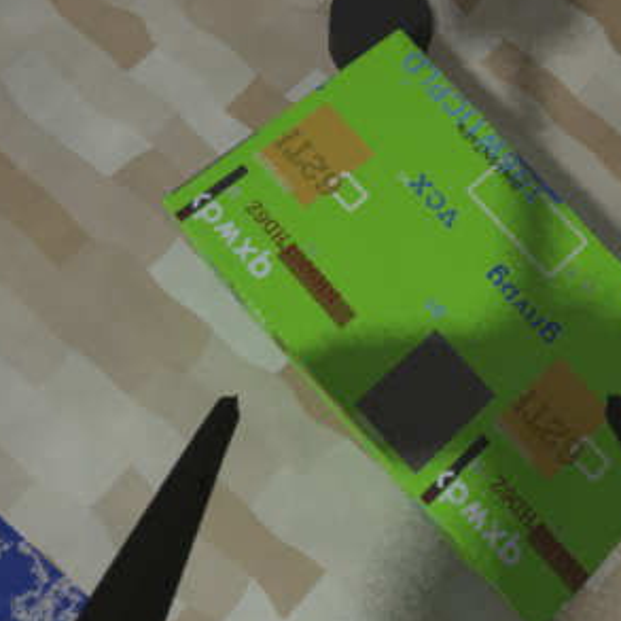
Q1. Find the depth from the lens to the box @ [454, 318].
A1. around 7.9 in

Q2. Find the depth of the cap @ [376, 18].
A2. around 11.5 in

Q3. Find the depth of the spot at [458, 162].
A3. around 8.3 in

